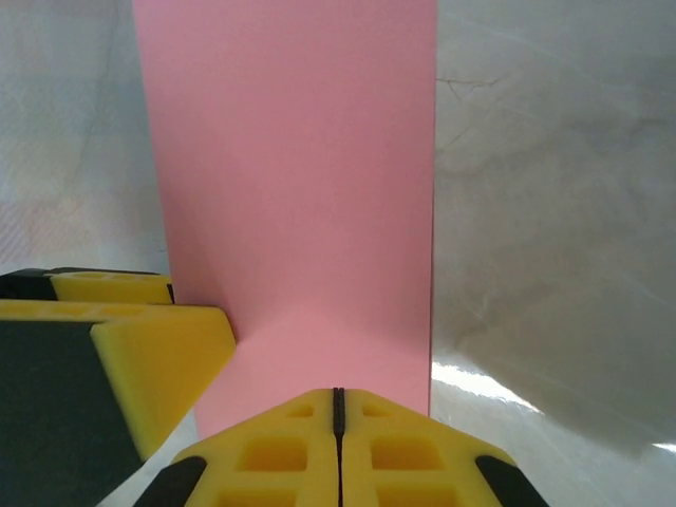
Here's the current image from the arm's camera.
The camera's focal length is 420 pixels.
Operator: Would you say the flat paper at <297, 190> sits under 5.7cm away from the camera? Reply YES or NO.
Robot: NO
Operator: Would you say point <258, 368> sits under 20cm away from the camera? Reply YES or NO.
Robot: YES
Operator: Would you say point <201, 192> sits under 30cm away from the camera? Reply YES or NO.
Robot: YES
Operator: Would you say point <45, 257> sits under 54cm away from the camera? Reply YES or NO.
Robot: YES
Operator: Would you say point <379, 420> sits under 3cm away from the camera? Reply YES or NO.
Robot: NO
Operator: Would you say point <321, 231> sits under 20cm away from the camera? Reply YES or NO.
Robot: YES
